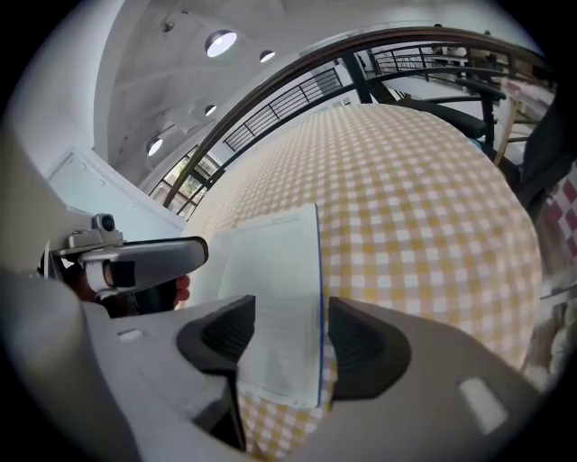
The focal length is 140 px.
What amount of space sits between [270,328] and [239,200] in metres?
0.295

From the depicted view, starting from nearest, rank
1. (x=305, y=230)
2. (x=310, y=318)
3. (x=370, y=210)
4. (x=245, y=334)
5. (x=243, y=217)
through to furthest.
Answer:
(x=245, y=334) → (x=310, y=318) → (x=370, y=210) → (x=305, y=230) → (x=243, y=217)

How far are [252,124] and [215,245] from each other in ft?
25.619

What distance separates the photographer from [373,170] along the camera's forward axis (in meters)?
0.153

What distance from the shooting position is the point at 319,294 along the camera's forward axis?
0.384 feet

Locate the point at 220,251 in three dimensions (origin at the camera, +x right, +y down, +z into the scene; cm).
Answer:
(-13.8, 4.3, 25.1)

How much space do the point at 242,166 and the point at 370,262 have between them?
1.826 feet

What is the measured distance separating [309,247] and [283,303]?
0.066 m

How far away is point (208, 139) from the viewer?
0.778 meters

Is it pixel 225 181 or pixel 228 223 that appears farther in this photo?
pixel 225 181

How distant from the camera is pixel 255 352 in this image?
113mm

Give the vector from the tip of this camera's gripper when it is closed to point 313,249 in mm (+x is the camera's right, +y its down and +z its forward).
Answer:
(33, -31, 39)

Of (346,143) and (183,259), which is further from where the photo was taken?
(346,143)

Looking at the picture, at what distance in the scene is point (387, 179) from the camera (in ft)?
0.445

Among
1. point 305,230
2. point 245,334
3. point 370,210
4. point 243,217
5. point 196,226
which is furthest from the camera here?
point 196,226

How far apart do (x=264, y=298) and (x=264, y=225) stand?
0.111m

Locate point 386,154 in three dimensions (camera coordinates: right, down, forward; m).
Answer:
(0.135, -0.105, 0.152)

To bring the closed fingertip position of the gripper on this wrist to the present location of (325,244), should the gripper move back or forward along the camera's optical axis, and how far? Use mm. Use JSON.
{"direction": "forward", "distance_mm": 35}

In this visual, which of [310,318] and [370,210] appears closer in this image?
[310,318]

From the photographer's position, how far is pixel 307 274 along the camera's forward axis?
13.2 centimetres

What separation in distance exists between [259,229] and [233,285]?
9.5cm

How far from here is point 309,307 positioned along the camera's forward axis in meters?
0.114

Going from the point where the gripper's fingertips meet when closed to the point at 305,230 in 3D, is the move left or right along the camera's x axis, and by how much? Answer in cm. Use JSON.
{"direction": "right", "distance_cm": 2.6}

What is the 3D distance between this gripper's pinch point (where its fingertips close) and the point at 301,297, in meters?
0.027

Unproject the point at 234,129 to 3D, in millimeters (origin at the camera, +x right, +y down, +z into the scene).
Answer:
(-2872, -5258, 5883)

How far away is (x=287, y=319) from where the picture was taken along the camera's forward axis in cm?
11.7

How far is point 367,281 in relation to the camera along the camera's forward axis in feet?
0.334
